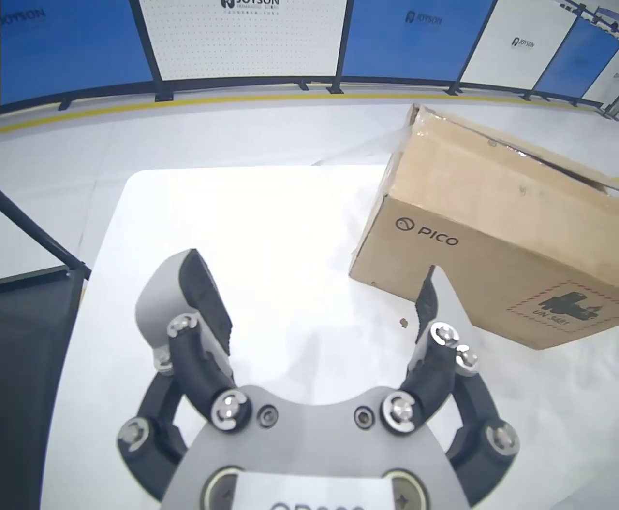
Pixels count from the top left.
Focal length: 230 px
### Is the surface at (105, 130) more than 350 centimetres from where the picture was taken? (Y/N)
N.

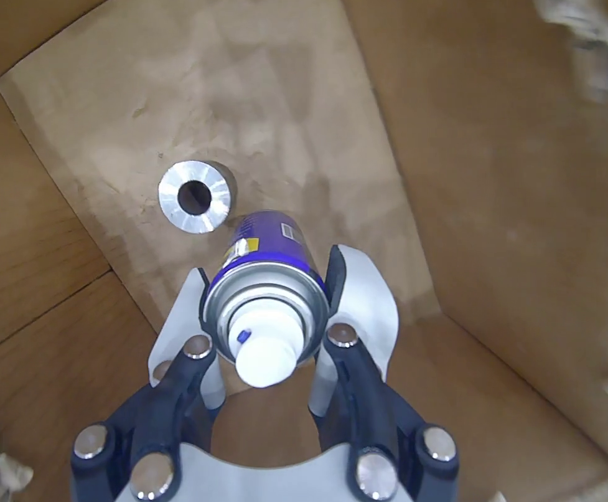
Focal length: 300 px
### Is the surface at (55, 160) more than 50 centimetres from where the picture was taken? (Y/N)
N.

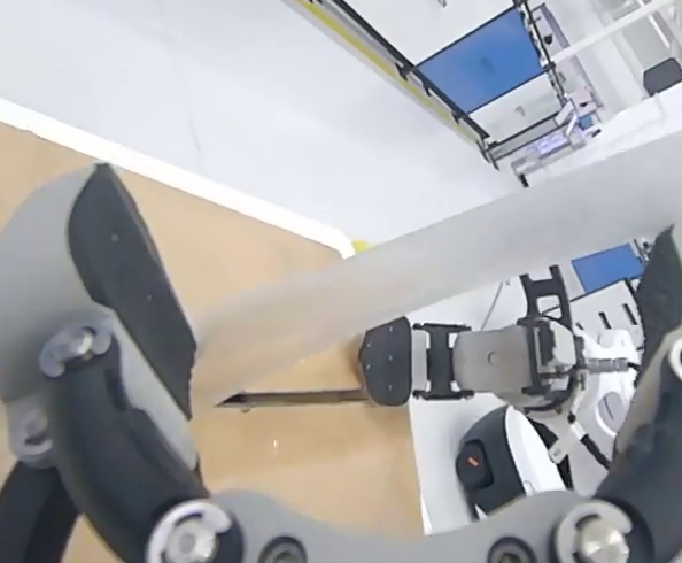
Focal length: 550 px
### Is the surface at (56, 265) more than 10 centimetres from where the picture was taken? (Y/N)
N.

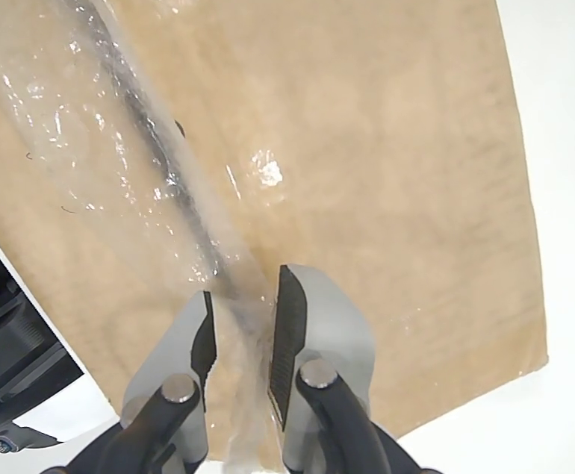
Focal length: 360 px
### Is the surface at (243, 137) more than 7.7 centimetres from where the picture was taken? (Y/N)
Y.

